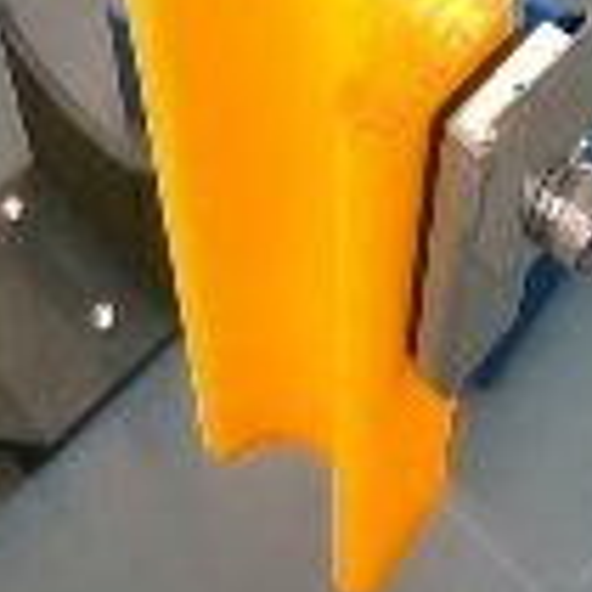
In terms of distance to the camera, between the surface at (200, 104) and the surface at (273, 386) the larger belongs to the surface at (273, 386).
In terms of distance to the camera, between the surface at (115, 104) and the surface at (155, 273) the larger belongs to the surface at (115, 104).
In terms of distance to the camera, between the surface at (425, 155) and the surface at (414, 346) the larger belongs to the surface at (414, 346).
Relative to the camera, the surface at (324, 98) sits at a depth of one hundred twenty-nine millimetres.
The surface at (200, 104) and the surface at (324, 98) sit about twenty millimetres from each other.
